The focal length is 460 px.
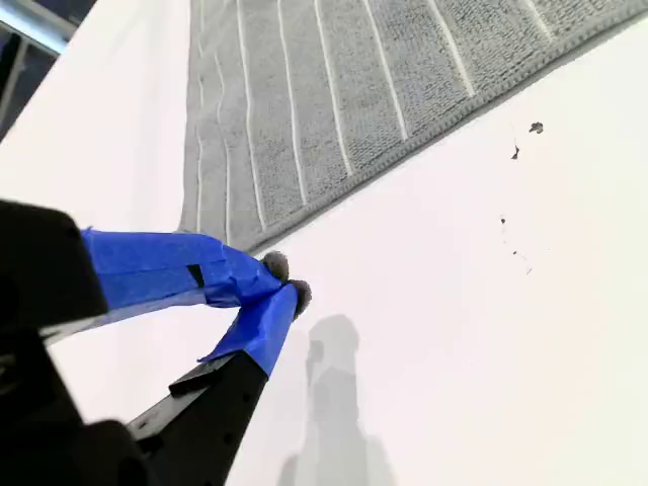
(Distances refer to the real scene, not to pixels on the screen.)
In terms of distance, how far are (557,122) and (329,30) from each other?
0.128 m

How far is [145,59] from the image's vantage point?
0.404 metres

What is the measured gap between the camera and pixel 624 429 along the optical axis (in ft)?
0.322

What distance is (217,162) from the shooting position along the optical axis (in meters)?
0.255

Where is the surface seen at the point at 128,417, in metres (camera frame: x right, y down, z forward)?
(-0.102, 0.089, 0.234)

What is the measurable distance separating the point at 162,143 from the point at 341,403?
24.3 cm

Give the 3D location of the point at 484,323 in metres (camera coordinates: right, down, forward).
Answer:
(0.043, 0.022, 0.125)

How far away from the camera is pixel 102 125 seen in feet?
1.428

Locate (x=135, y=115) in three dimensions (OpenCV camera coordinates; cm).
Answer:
(-15.9, -10.4, 37.9)

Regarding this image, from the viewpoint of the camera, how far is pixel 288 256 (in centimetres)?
18.9

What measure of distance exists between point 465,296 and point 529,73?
0.069 metres

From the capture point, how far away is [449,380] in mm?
127

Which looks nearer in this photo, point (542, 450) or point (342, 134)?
point (542, 450)

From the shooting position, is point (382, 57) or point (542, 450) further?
point (382, 57)

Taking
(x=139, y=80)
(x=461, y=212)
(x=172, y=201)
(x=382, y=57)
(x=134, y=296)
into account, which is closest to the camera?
(x=134, y=296)

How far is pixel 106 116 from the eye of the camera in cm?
43.4

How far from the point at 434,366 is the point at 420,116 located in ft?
0.279

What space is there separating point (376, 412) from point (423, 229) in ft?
0.193

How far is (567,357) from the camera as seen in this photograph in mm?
110

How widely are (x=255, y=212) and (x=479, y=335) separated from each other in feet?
0.400

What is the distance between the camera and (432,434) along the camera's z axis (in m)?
0.126

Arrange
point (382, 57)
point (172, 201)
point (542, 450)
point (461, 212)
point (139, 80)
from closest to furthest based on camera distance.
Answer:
point (542, 450), point (461, 212), point (382, 57), point (172, 201), point (139, 80)

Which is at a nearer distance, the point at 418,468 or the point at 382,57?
the point at 418,468
